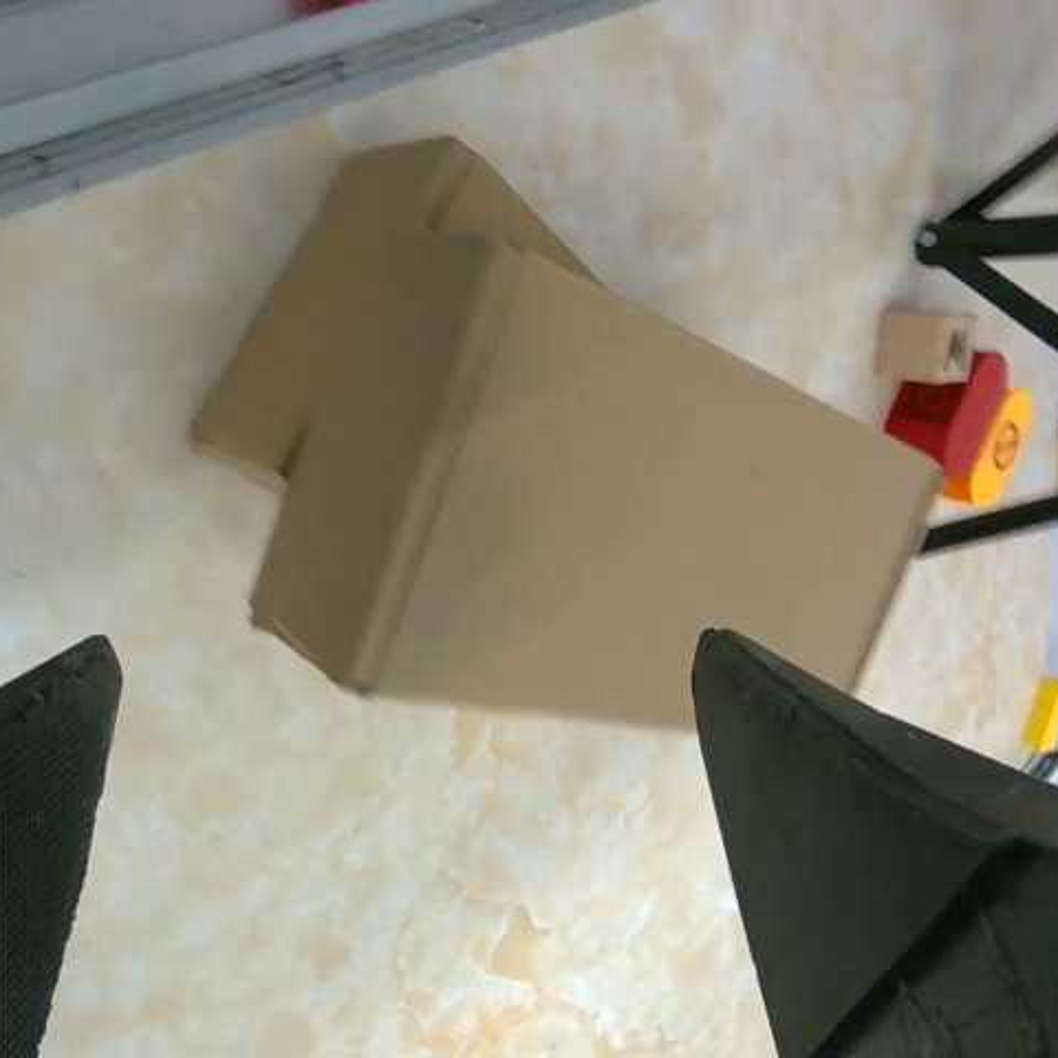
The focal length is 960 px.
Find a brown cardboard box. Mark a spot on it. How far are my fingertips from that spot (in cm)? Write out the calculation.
Where the fingertips would meet: at (412, 653), depth ~ 14.9 cm
Brown cardboard box: at (574, 494), depth ~ 20.2 cm
Forward = object depth - fingertip depth = 20.2 - 14.9 = 5.3 cm
Right of the fingertips ~ 3.4 cm
Down from the fingertips ~ -2.7 cm
Straight-line distance = sqrt(forward**2 + right**2 + down**2) = sqrt(5.3**2 + 3.4**2 + (-2.7)**2) = 6.9 cm
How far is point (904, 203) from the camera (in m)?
0.43
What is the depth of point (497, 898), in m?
0.38
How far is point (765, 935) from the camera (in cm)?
11.7
